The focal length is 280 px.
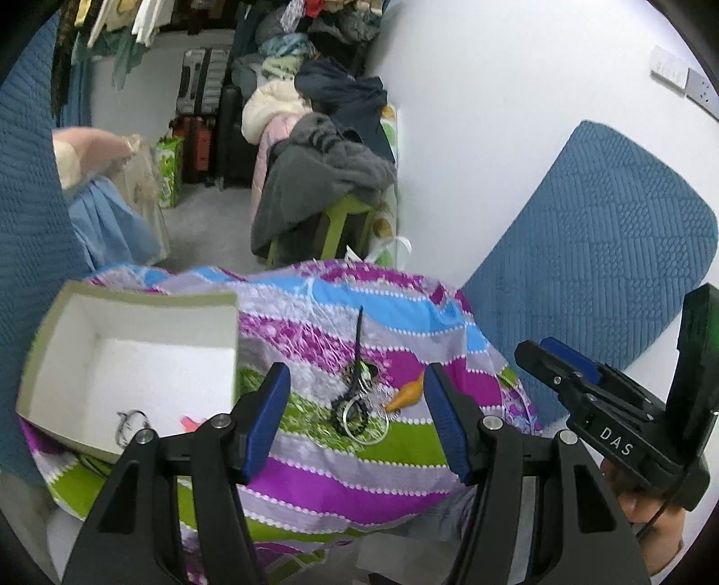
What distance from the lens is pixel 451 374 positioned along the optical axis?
1.327 feet

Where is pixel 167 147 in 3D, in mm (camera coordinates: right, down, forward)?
(-875, -693, 921)

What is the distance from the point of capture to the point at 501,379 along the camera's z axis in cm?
42.5

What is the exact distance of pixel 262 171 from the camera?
1.00 meters

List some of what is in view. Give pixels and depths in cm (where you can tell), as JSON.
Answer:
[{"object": "bracelet", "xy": [130, 420]}, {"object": "white box", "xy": [134, 315], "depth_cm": 24.8}, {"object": "striped cloth", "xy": [341, 468], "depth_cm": 26.6}]

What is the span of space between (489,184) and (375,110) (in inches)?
23.88

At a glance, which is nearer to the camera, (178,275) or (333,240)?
(178,275)

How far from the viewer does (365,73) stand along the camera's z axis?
3.788ft

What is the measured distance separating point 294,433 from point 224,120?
1473 millimetres

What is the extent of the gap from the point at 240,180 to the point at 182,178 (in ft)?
1.23

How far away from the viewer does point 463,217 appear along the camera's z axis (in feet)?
2.15

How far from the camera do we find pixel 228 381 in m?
0.30

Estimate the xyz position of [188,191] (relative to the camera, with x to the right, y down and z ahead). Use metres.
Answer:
(-0.963, -0.602, 1.293)

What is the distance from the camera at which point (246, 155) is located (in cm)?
126.5

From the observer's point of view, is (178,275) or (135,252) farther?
(135,252)

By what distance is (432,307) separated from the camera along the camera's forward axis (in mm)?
466

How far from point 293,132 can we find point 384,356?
2.370 feet

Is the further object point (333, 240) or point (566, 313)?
point (333, 240)
